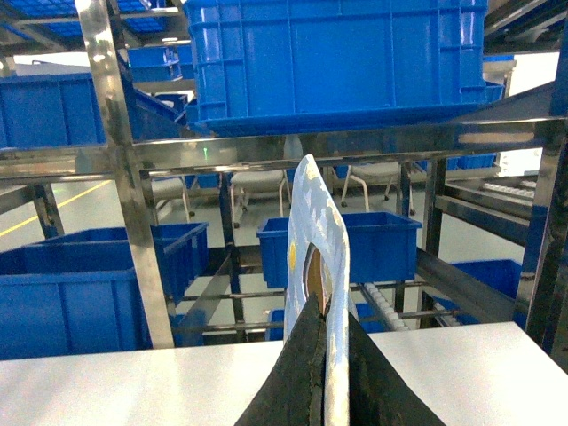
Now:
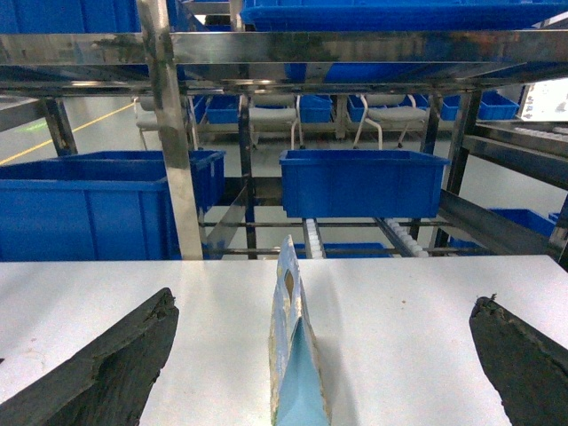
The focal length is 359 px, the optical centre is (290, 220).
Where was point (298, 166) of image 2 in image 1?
[275, 238]
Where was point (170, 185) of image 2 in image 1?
[139, 278]
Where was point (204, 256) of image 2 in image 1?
[177, 342]
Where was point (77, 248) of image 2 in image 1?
[50, 340]
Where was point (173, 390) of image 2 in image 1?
out of view
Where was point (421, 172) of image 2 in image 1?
[395, 236]
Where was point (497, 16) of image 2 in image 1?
[427, 113]
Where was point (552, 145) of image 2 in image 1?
[512, 207]
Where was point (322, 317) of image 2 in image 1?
hidden
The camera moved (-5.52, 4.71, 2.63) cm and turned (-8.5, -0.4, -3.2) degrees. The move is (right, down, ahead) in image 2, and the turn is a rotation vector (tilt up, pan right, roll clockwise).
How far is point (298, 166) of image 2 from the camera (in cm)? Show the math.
Match in image 1: (275, 238)
Lens distortion: small
With the camera's turn undone = (275, 238) rotated by (8.5, 0.4, 3.2) degrees = (278, 184)
Shift in x = 278 − 298 = -20 px
Pixels from centre = 278 − 290 = -12 px
Depth = (focal length × move right − pixels from centre × move ahead) ÷ shift = (359 × (-5.52) − (-12) × 2.63) ÷ (-20) = (-1981.68 − (-31.56)) ÷ (-20) = -1950.12 ÷ (-20) = 97.5 cm
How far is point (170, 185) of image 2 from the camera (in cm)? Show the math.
Match in image 1: (139, 278)
Lens distortion: small
With the camera's turn undone = (139, 278) rotated by (8.5, 0.4, 3.2) degrees = (142, 216)
Shift in y = 216 − 185 = 31 px
Pixels from centre = 216 − 220 = -4 px
Depth = (focal length × move down − pixels from centre × move ahead) ÷ shift = (359 × 4.71 − (-4) × 2.63) ÷ 31 = (1690.89 − (-10.52)) ÷ 31 = 1701.41 ÷ 31 = 54.9 cm
